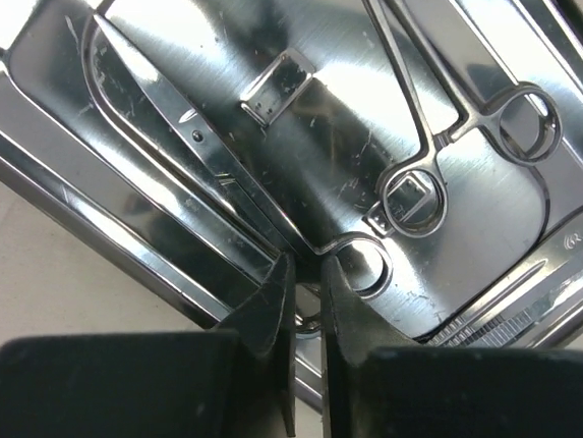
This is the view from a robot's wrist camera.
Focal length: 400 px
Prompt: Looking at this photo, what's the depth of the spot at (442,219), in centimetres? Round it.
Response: 15 cm

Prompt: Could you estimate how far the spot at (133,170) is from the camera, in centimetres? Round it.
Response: 14 cm

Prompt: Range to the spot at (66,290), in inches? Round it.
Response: 6 in

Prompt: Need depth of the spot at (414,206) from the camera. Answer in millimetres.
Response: 145 mm

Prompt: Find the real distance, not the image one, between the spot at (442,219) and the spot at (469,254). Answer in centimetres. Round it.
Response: 2 cm

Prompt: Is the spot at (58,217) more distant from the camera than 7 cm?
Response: yes

